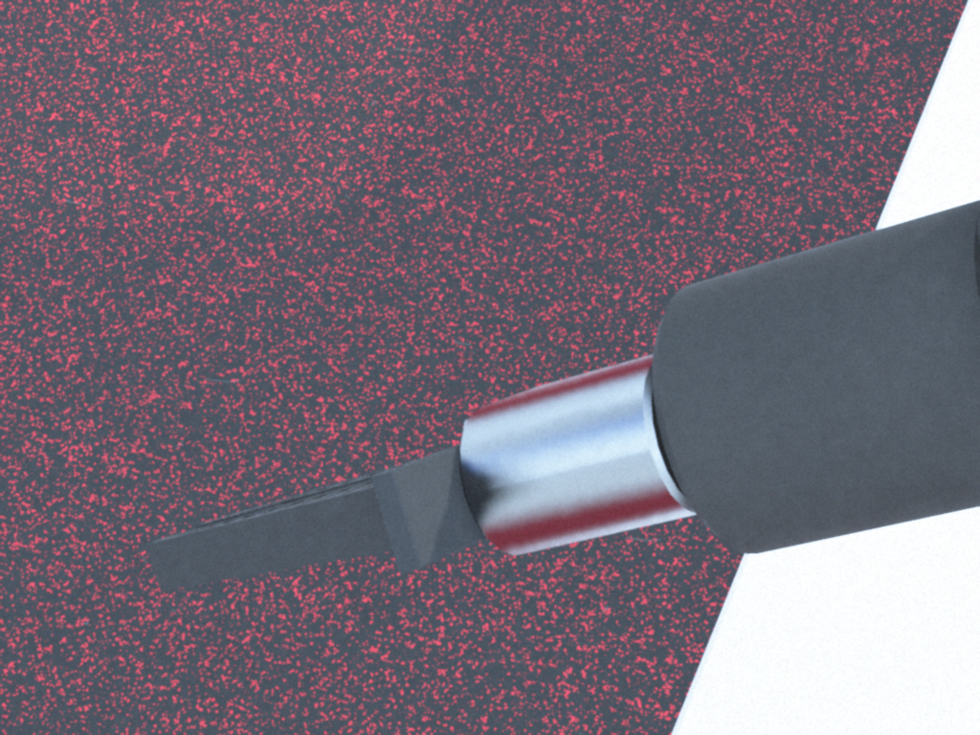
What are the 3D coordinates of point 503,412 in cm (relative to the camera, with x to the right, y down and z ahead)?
(0.3, 1.0, 42.2)

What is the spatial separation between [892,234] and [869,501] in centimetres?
5.2

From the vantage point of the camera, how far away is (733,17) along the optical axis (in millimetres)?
1566

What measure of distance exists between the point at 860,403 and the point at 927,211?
394mm

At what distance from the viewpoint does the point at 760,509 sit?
0.394m

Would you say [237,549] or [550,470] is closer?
[550,470]

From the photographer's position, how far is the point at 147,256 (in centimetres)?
147.2

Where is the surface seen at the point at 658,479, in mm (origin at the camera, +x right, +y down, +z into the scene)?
(34, 22, 398)

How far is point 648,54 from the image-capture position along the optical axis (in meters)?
1.551

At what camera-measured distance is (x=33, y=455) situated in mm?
1394

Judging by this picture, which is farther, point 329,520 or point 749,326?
point 329,520

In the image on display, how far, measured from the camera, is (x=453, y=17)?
5.164 feet

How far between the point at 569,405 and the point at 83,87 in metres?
1.209

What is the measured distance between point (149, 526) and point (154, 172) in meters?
0.294

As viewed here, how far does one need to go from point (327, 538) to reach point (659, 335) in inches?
3.53

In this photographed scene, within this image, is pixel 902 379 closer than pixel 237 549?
Yes

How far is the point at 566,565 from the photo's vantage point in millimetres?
1342

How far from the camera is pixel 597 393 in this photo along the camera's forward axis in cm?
40.8

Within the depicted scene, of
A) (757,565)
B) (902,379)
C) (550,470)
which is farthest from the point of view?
(757,565)

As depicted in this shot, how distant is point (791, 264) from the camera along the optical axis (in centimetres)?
39.7

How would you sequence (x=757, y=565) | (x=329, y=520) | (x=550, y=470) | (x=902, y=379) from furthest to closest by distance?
(x=757, y=565) > (x=329, y=520) > (x=550, y=470) > (x=902, y=379)

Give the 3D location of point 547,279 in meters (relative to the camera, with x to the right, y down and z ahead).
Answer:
(0.042, -0.064, 1.452)

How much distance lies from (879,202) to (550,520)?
1.109 m
